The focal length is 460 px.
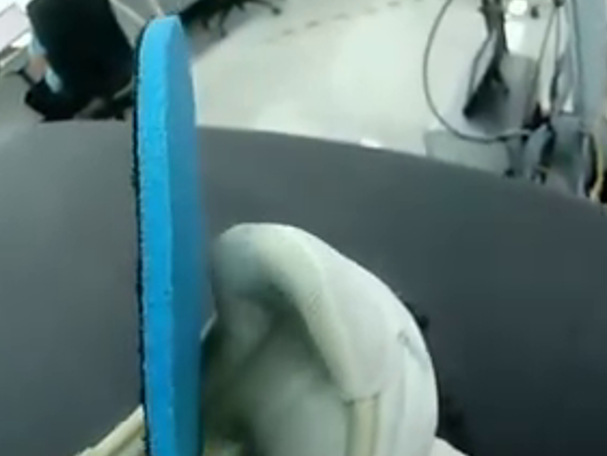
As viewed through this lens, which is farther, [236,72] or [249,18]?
[249,18]

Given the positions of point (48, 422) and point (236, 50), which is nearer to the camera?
point (48, 422)

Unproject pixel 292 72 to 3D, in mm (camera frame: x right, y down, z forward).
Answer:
(-23, -777, 2200)

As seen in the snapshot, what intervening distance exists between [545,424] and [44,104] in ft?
9.051

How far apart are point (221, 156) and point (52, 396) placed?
22.9 centimetres

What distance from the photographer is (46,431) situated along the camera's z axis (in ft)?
0.741

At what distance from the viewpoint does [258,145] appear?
0.365 metres

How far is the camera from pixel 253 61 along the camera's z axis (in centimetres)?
245.1

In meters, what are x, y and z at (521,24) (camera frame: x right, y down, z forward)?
(1.145, -1.027, 1.949)

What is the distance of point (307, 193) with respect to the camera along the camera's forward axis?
304 millimetres

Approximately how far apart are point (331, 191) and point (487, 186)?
101 mm

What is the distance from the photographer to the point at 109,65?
199.5cm

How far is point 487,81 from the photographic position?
0.951 m

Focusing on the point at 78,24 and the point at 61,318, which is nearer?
the point at 61,318

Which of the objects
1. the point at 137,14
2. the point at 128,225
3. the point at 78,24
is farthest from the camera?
the point at 137,14

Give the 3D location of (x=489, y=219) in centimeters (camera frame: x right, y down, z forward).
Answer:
(10.6, -0.8, 24.4)

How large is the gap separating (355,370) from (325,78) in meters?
2.079

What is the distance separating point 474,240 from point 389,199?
0.061 m

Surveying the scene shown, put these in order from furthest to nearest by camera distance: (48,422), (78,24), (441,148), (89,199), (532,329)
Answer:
(78,24), (441,148), (89,199), (48,422), (532,329)

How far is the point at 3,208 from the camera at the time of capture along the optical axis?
0.480 metres

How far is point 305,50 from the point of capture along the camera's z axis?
2.337 m

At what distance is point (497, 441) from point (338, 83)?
77.34 inches

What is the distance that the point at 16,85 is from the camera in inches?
95.33
